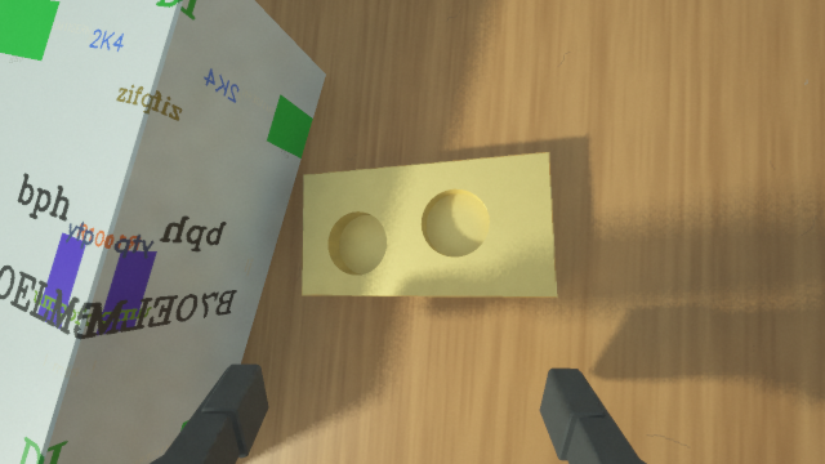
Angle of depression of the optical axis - 74°
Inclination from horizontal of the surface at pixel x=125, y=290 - 90°
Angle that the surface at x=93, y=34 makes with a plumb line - 90°
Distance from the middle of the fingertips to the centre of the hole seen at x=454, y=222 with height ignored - 5.8 cm
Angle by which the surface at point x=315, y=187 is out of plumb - 90°
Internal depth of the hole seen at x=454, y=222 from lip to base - 0.9 cm
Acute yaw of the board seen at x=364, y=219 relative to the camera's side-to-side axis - 1°
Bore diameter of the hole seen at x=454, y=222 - 2.6 cm
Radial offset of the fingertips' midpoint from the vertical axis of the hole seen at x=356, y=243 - 5.6 cm
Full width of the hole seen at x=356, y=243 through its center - 2.6 cm
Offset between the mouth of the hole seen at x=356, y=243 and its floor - 1.0 cm
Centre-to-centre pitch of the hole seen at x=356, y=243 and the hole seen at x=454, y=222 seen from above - 4.1 cm
